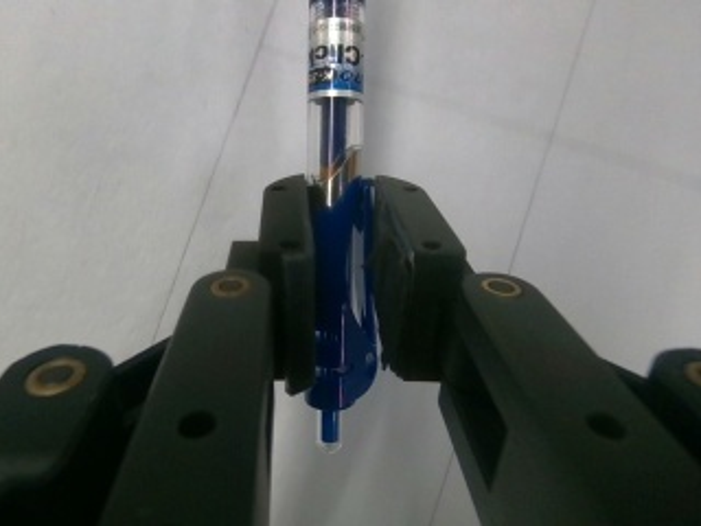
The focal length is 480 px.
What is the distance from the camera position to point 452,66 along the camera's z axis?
146 millimetres

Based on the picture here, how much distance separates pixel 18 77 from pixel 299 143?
0.092 metres

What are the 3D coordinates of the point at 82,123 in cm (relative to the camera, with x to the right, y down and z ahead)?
(-8.3, -4.3, 14.0)

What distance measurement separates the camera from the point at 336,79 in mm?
90

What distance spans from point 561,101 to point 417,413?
101mm

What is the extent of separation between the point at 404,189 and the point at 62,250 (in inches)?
4.16

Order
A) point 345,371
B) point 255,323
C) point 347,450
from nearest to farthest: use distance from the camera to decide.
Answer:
point 255,323 < point 345,371 < point 347,450

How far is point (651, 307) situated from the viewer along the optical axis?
0.144m

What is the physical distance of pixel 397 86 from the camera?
145 mm

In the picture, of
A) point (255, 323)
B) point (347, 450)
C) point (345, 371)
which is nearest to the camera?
point (255, 323)

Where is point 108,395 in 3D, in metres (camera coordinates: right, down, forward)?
(-0.031, 0.017, 0.058)

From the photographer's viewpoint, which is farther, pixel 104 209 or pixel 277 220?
pixel 104 209

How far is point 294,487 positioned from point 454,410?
0.074 m

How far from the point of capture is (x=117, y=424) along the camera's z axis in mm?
61

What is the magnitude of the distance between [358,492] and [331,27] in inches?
4.70

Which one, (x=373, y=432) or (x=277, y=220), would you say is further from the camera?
(x=373, y=432)

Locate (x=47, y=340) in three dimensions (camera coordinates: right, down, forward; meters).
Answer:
(-0.092, 0.024, 0.135)

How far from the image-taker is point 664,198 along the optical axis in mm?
146

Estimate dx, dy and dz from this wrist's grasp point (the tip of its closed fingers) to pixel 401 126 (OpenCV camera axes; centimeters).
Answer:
(2.0, -3.6, 3.6)

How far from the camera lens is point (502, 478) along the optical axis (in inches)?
2.56

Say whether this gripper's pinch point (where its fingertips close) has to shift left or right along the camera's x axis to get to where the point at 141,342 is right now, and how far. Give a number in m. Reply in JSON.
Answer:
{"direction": "left", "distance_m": 0.057}

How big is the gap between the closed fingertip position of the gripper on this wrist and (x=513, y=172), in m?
0.068

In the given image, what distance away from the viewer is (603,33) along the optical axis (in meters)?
0.148

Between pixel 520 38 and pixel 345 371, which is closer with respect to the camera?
pixel 345 371

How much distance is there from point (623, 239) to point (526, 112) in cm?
4.6

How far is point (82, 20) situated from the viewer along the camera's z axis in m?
0.142

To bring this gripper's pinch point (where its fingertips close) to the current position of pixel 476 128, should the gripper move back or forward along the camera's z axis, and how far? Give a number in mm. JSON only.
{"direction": "forward", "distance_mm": 37}
